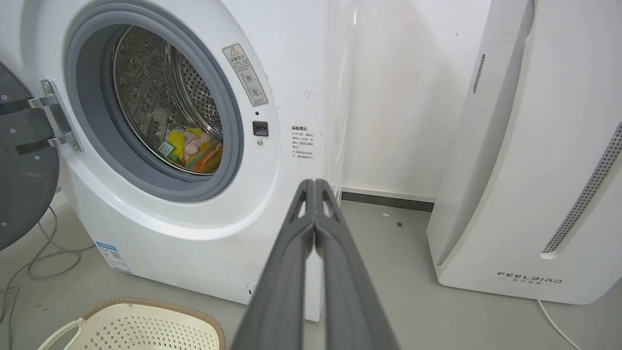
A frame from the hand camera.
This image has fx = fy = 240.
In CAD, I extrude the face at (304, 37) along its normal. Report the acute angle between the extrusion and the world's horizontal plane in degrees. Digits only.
1
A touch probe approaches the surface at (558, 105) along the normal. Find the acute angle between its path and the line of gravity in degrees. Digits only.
87
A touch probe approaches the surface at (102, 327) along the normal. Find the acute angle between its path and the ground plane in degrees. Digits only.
9
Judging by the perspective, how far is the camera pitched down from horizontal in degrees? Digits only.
31
